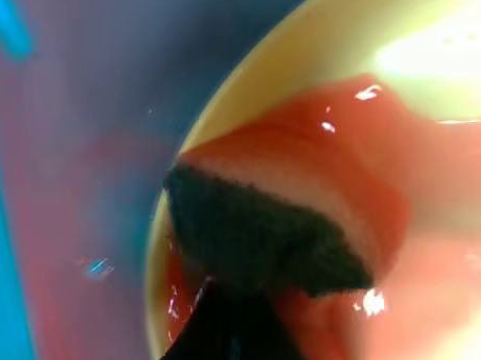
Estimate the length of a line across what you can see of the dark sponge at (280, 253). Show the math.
Real size: about 5.9 cm
Edges: (170, 211), (369, 287)
Apparent size = sqrt((369 - 170)^2 + (287 - 211)^2) = 213 px
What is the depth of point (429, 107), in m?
0.08
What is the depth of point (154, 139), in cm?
10.0
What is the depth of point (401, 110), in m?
0.08
